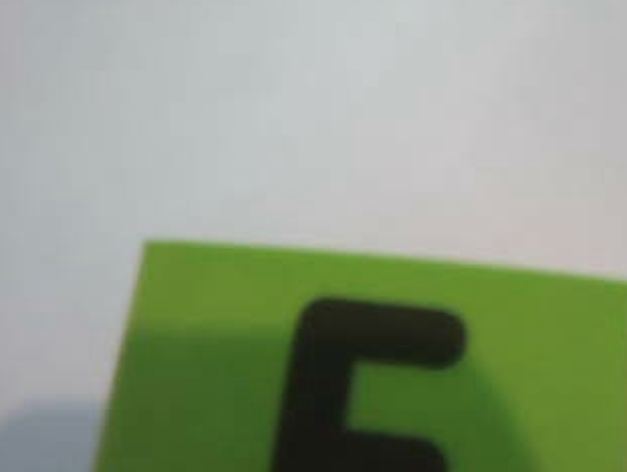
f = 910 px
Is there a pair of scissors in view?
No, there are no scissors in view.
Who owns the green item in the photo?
Can't tell from the photo.
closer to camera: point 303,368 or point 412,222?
point 303,368
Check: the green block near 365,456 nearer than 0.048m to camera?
no
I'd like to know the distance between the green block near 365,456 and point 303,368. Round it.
0.01m
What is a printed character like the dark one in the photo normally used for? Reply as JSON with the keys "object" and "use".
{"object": "printed character", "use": "labelling or conveying written information"}
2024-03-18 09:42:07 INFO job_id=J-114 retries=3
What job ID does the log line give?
The log line gives the job ID as J-114.
